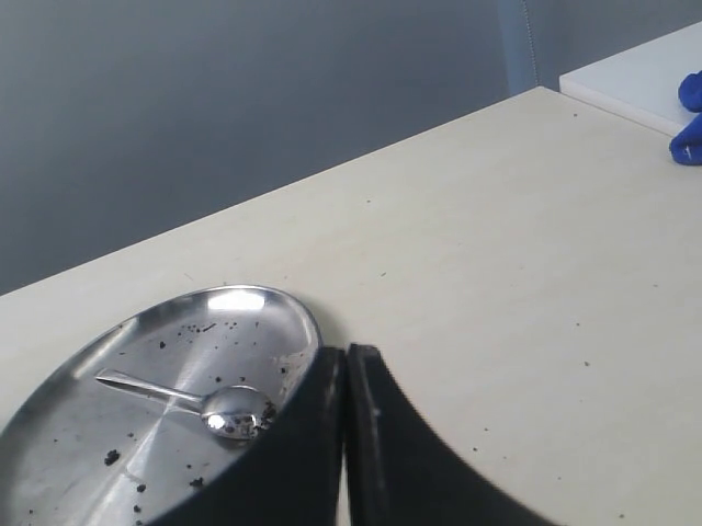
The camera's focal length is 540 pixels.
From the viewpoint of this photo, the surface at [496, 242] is 473 mm away.
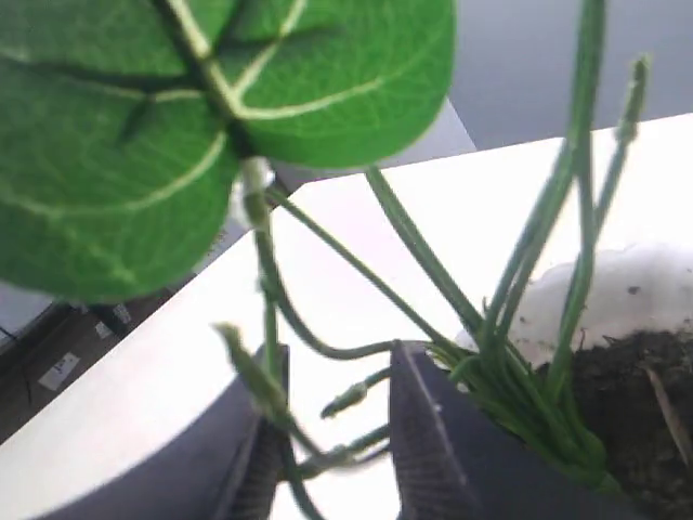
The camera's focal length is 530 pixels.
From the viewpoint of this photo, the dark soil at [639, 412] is 167 mm away.
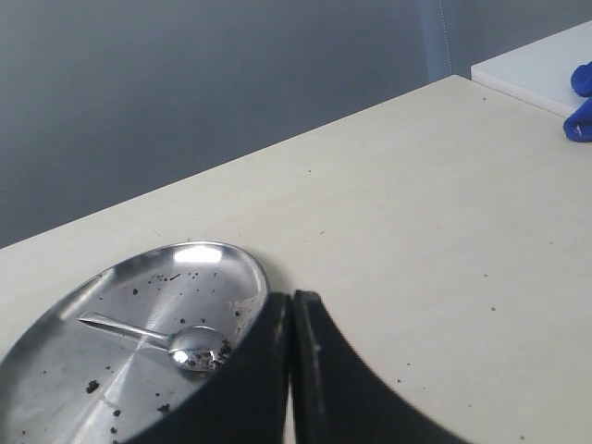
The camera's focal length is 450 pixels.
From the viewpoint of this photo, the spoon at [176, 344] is 384 mm away.
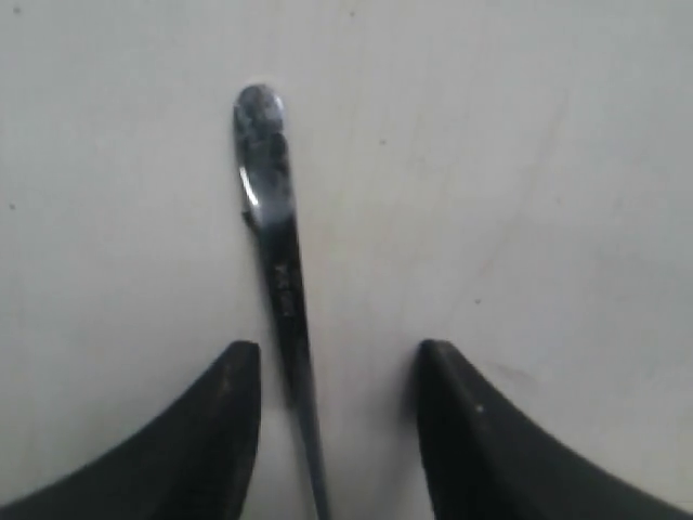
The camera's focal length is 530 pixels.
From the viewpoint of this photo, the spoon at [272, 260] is 112 mm away.
